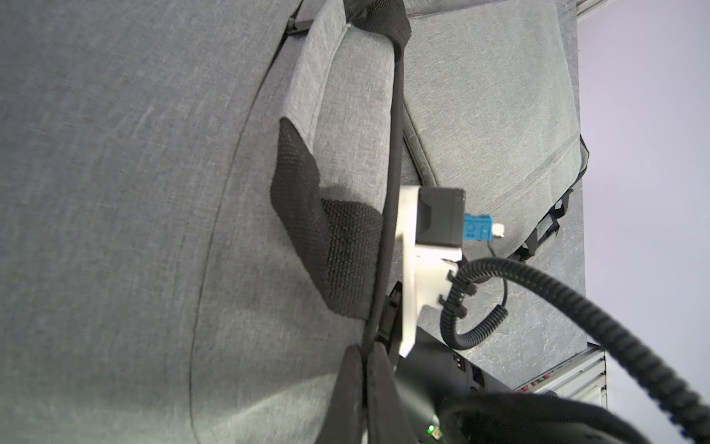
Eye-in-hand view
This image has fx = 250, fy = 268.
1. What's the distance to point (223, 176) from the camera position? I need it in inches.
3.9
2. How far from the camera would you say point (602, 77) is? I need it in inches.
21.1
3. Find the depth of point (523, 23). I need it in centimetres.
34.6
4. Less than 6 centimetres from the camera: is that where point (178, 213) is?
Nope.
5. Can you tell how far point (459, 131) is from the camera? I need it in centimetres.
28.1
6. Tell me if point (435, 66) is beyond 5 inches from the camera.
Yep.
